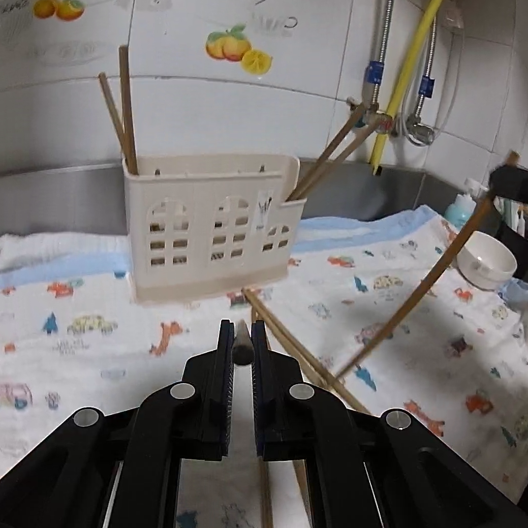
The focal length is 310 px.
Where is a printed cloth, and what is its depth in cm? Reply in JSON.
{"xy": [93, 349], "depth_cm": 25.4}
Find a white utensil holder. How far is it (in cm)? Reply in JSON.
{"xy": [211, 223], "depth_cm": 29.7}
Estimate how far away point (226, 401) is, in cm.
7.9
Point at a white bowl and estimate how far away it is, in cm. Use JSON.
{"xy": [488, 269], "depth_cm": 39.7}
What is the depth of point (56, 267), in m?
0.334
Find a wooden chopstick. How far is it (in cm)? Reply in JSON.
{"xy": [485, 205], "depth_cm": 13.3}
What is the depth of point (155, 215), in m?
0.270
